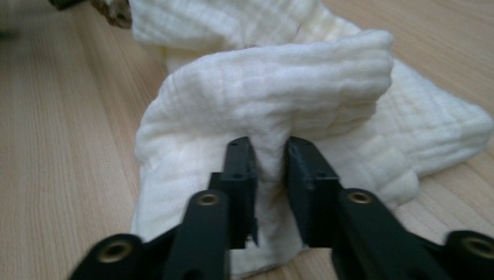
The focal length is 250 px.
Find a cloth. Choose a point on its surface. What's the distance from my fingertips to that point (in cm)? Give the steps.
Where the fingertips would meet: pixel (266, 154), depth ≈ 11.2 cm
Cloth: pixel (283, 74), depth ≈ 8.5 cm
Ahead = object depth − fingertip depth = 8.5 − 11.2 = -2.7 cm
Right of the fingertips ≈ 0.4 cm
Down from the fingertips ≈ -2.9 cm
Total distance = √(ahead² + right² + down²) = √((-2.7)² + 0.4² + (-2.9)²) = 4.0 cm
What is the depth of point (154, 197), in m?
0.10
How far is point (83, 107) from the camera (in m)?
0.18
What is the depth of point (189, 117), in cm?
9.8
